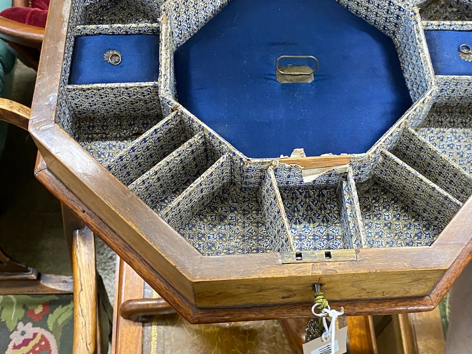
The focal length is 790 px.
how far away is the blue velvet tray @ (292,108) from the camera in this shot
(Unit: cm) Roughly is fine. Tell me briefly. It's 71 cm away.
